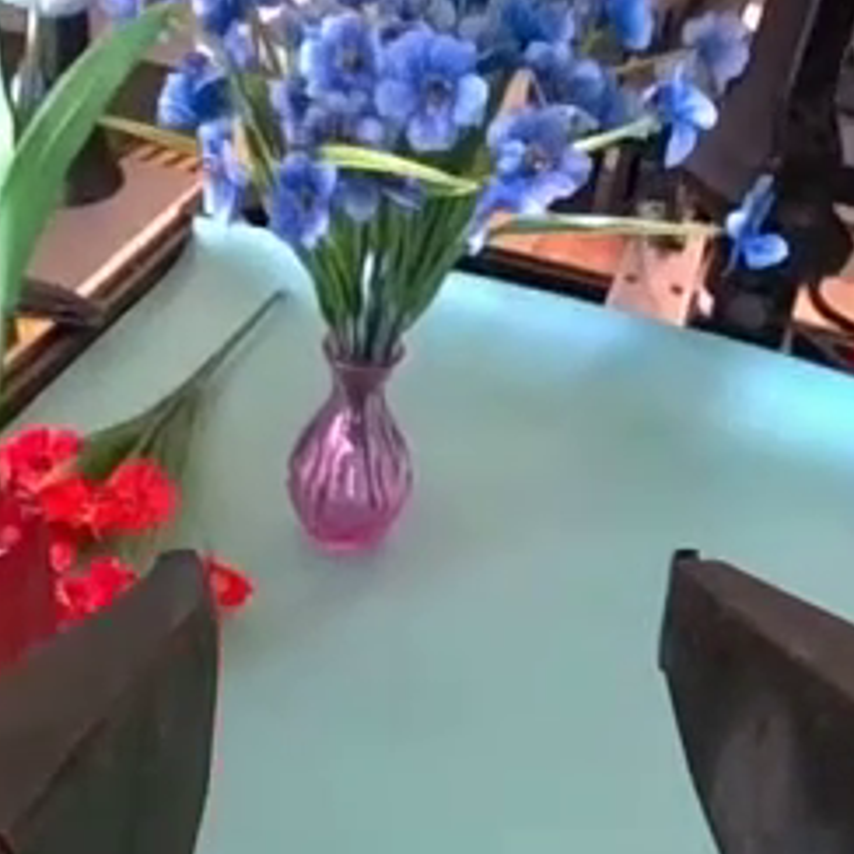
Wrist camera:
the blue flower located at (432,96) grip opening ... 0.04 metres
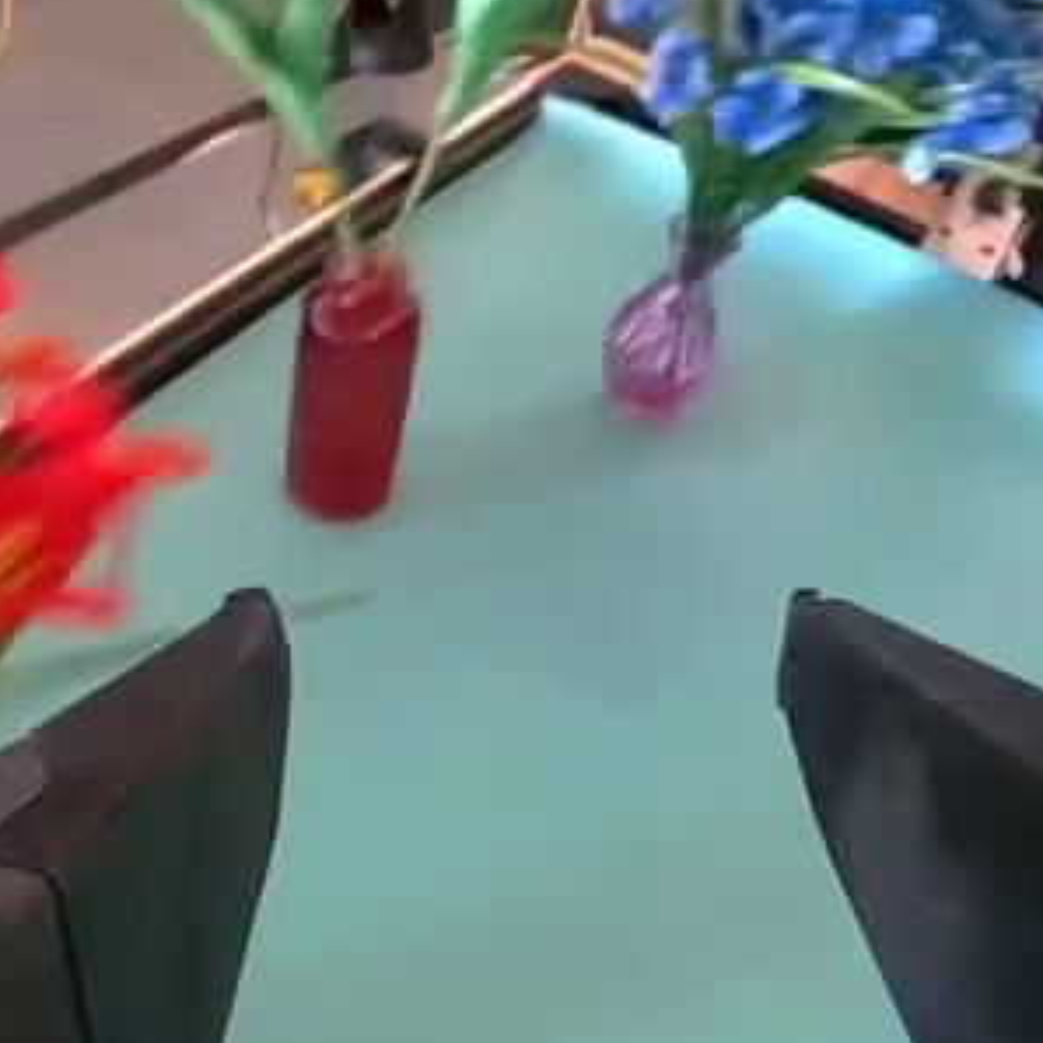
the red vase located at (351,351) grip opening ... 0.05 metres
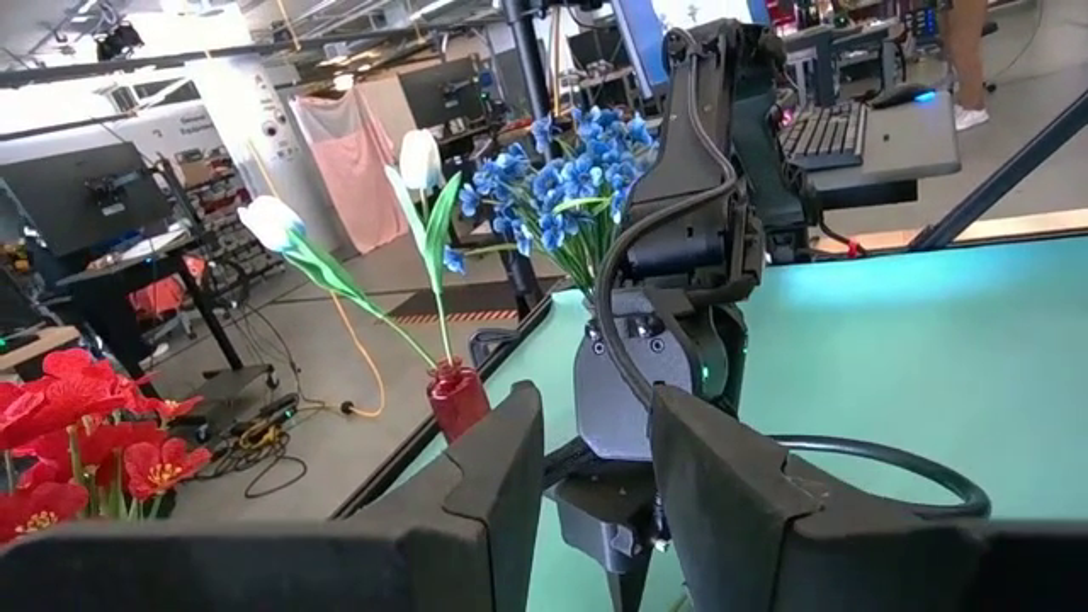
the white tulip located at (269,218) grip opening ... 0.04 metres
